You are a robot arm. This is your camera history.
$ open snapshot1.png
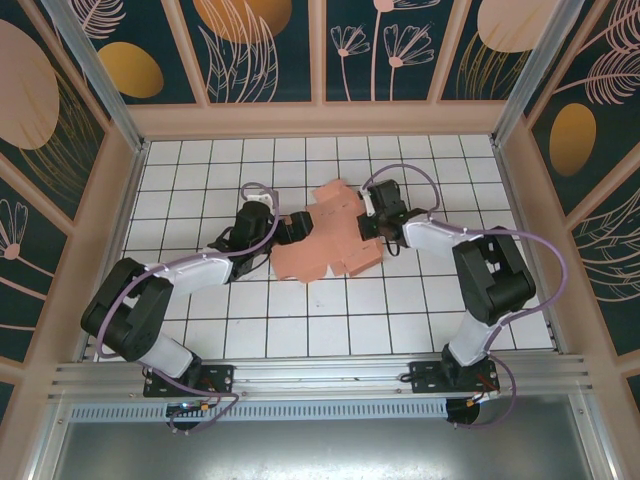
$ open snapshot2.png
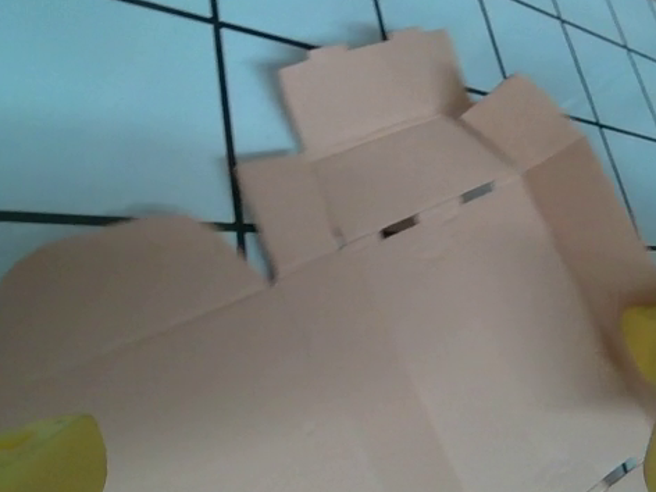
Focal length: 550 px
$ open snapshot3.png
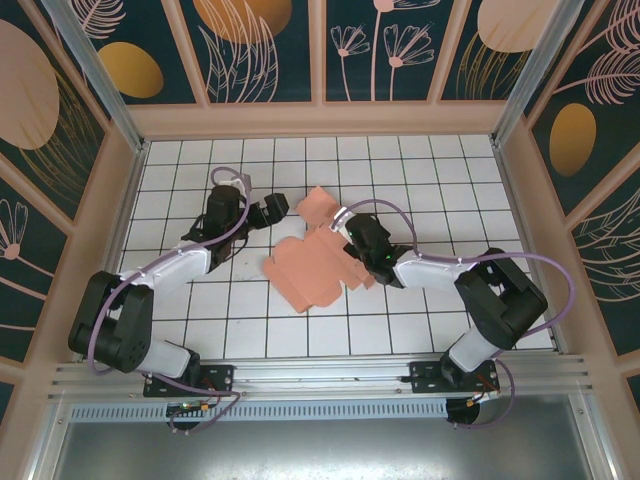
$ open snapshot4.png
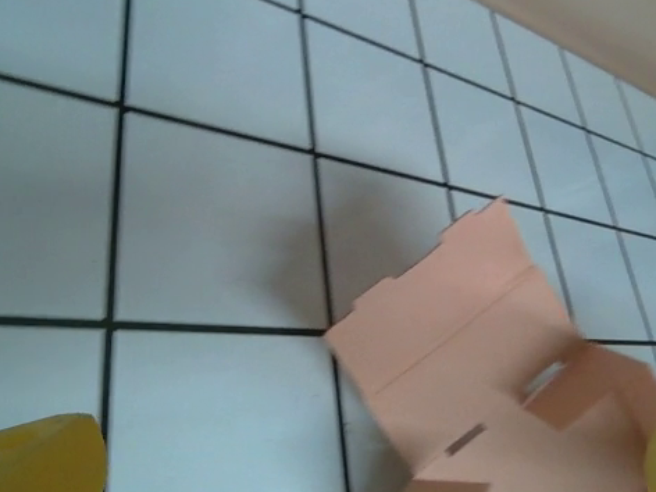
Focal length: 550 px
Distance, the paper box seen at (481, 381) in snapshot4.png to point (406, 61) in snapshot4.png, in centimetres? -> 23.4 centimeters
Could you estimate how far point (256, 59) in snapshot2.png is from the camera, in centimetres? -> 25.5 centimeters
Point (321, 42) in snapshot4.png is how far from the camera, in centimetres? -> 34.0 centimeters
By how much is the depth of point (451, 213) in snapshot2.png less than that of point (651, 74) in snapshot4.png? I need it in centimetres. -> 35.5 centimeters
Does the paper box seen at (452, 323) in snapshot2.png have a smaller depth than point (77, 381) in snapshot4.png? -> no
